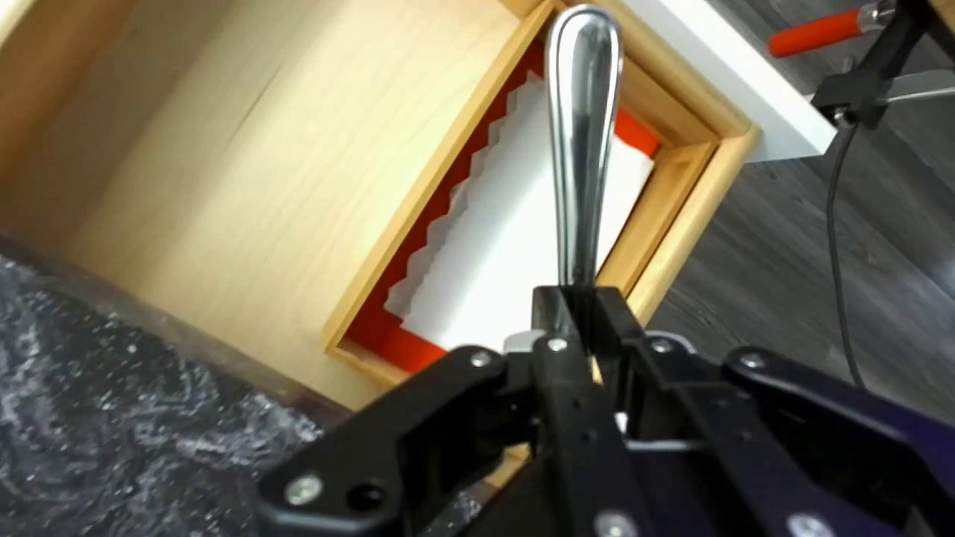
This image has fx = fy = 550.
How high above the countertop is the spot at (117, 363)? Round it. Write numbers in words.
zero inches
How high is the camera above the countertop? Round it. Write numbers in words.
nine inches
